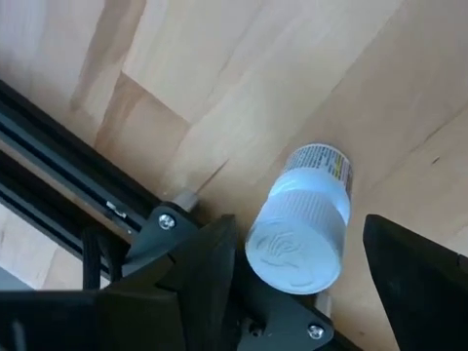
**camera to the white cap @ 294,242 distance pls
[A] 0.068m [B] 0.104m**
B

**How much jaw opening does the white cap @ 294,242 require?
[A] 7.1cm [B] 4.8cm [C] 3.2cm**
C

